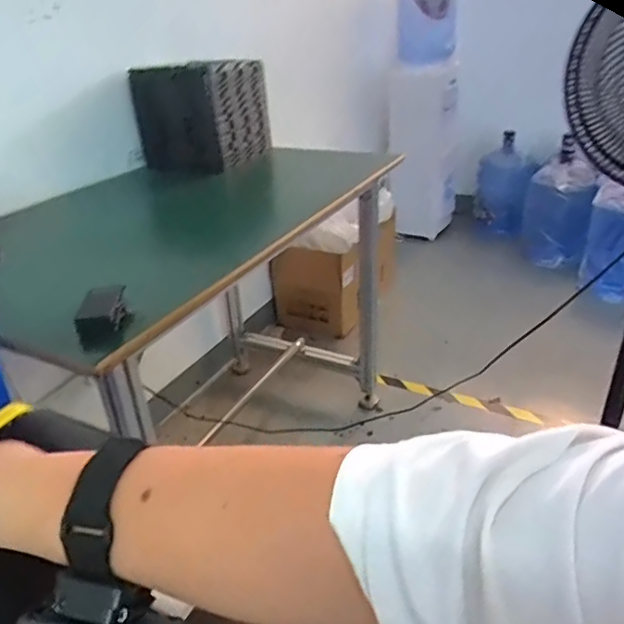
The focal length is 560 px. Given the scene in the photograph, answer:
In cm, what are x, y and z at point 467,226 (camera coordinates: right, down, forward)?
(70.0, -38.7, 253.3)

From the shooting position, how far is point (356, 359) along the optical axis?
1.690 m

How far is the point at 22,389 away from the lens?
1.254m

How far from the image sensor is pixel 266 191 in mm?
1479

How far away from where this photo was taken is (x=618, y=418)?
2.379m

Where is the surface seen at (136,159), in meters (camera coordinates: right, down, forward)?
(-0.429, -0.372, 1.370)

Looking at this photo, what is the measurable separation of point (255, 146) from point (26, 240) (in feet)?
2.102

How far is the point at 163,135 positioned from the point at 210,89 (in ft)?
0.544

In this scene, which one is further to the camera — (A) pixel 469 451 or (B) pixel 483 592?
(A) pixel 469 451

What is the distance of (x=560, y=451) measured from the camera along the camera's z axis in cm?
20.0

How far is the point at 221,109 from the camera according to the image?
1248mm

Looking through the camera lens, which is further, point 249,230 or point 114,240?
point 249,230

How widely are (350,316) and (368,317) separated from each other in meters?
0.525

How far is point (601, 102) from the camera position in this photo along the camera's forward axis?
0.755 m

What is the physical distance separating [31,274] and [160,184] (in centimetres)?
45.8

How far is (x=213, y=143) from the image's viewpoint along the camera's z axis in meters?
1.276

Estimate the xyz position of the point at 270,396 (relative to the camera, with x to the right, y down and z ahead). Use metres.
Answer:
(-0.127, 0.260, 1.723)

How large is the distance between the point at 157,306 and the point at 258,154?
1.496ft

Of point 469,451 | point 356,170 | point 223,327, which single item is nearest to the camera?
point 469,451

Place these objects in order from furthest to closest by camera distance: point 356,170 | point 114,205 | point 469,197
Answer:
1. point 469,197
2. point 356,170
3. point 114,205

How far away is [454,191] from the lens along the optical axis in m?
2.399

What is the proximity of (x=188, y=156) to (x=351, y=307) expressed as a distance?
0.853 meters

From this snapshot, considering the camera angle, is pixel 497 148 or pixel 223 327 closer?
pixel 223 327
